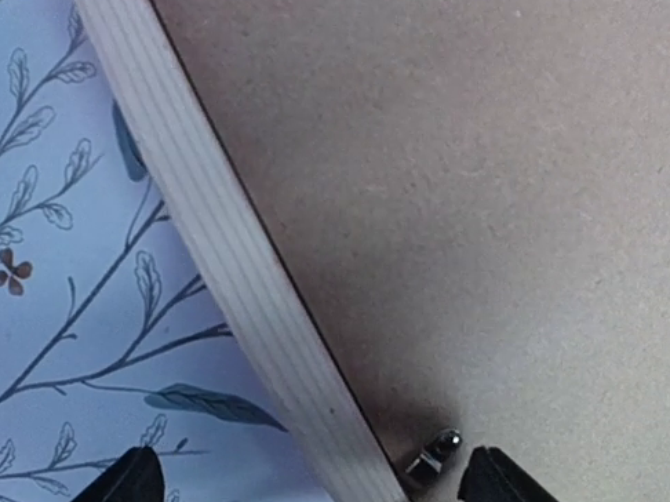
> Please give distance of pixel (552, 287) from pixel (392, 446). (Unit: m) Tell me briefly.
0.057 m or so.
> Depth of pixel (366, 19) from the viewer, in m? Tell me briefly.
About 0.104 m from the camera.
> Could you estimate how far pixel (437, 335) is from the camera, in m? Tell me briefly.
About 0.110 m from the camera.
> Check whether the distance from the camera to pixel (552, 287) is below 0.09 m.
no
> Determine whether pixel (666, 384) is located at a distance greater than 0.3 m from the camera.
no
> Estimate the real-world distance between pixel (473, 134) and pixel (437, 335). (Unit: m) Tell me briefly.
Somewhere around 0.049 m.
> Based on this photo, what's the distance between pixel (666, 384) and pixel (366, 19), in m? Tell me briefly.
Around 0.140 m, point to point.
